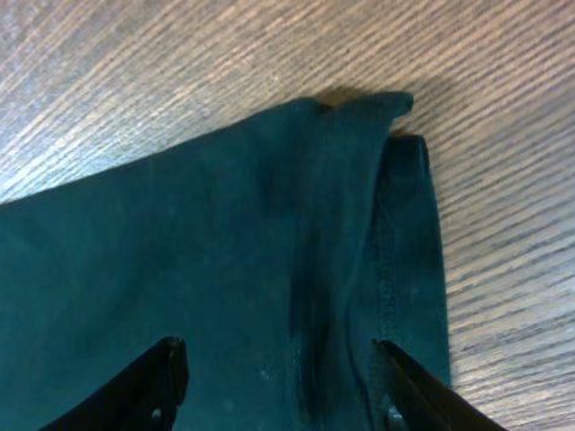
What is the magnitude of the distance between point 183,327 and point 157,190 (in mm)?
51

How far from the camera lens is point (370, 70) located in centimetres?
11.3

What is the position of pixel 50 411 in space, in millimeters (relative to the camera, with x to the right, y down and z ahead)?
(-108, 89, 172)

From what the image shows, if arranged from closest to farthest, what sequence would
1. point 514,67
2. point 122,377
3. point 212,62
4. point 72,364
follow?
1. point 122,377
2. point 514,67
3. point 212,62
4. point 72,364

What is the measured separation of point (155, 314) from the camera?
146 millimetres

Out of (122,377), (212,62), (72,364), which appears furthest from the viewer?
(72,364)

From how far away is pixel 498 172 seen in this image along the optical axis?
10.8cm

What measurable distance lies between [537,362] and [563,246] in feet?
0.112

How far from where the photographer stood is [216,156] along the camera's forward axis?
129 millimetres

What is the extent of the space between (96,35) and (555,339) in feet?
0.582

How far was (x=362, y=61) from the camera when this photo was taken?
0.372 ft

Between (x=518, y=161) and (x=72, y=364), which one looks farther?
(x=72, y=364)

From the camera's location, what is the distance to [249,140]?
0.408 feet

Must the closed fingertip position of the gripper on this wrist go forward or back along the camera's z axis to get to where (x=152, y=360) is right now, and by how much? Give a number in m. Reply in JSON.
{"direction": "back", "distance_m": 0.018}

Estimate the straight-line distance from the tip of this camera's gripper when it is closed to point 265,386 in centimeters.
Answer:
5.0

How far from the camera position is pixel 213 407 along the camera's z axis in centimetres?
14.5

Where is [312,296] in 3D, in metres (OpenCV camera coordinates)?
(0.008, 0.026, 0.128)

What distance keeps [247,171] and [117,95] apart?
0.191 feet

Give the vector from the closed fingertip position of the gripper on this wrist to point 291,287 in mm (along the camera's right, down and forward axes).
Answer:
(4, -10, 35)

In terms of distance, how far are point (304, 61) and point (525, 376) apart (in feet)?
0.370

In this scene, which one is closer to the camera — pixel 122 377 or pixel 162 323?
pixel 122 377

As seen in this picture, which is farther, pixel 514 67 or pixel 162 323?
pixel 162 323

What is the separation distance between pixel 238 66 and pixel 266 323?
0.283ft

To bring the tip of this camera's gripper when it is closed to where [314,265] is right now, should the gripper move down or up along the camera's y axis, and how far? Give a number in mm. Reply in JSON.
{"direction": "up", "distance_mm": 19}

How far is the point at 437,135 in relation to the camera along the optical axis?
0.111 metres

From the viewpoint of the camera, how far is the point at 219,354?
14.1 centimetres

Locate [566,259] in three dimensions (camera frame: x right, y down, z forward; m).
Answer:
(0.075, 0.012, 0.106)
